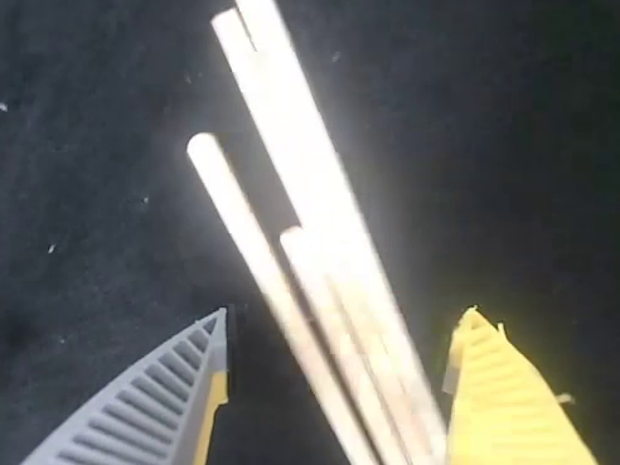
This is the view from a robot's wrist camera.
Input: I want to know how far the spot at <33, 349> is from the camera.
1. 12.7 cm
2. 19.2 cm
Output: 1
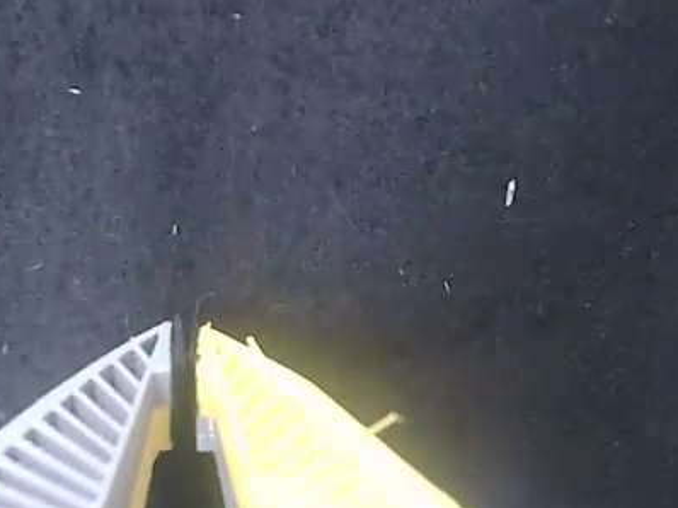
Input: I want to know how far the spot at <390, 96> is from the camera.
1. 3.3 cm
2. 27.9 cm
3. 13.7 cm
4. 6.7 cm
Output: 3
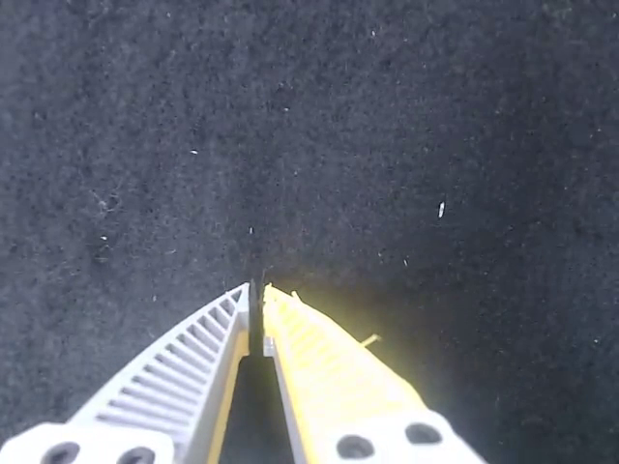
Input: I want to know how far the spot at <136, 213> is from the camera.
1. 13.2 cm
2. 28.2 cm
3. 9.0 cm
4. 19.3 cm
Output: 1
